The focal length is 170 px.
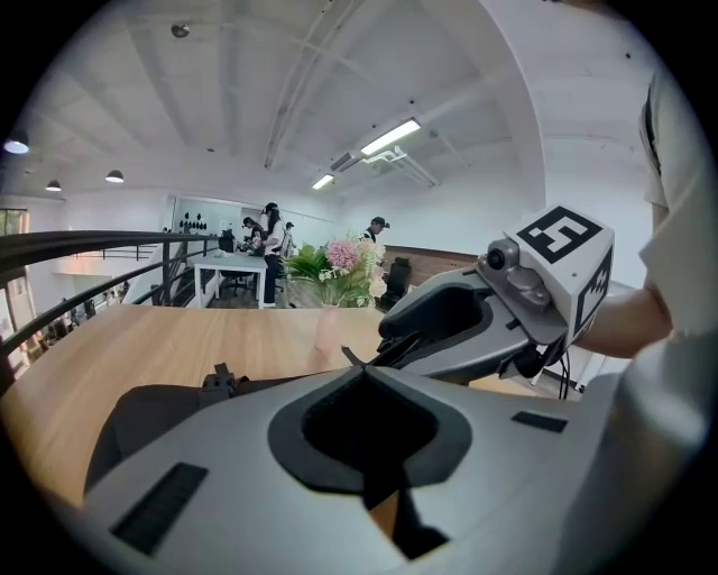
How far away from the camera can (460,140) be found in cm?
200.1

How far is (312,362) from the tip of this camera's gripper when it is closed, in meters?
0.327

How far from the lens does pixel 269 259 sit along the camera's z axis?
2.370 meters

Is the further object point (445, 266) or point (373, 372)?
point (445, 266)

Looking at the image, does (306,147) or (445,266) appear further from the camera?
(306,147)

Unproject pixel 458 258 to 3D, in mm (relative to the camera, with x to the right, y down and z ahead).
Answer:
(1756, -459, 2745)

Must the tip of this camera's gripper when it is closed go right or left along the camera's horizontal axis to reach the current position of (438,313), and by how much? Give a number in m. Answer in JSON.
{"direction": "right", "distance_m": 0.068}

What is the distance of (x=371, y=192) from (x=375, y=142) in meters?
2.451

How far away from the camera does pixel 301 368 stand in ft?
1.142

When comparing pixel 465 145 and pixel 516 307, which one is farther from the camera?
pixel 465 145

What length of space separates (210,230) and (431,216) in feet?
22.133

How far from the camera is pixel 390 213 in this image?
4004mm

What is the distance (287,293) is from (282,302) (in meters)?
0.584

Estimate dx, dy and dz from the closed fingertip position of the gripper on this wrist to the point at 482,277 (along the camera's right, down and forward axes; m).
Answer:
(0.105, -0.060, 0.025)

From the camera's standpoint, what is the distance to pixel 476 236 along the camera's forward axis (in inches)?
96.08

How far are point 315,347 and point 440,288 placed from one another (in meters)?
0.393

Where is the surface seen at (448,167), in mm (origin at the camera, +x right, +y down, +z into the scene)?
(1748, -2306, 2725)

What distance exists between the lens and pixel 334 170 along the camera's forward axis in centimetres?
319.8

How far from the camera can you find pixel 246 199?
4.477 m

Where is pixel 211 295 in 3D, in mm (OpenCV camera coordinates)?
(-2266, 173, 2105)

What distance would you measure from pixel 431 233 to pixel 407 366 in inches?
138.51

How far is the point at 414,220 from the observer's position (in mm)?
3456

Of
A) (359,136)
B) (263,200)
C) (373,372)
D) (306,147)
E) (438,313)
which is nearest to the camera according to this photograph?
(373,372)

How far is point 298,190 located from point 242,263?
180.65 inches

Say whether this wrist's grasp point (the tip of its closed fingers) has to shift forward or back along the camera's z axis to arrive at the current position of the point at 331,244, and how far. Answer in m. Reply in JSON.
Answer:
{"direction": "forward", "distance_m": 0.230}

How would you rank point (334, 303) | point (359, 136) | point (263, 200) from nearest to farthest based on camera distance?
point (334, 303)
point (359, 136)
point (263, 200)

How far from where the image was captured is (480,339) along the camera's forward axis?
9.7 cm
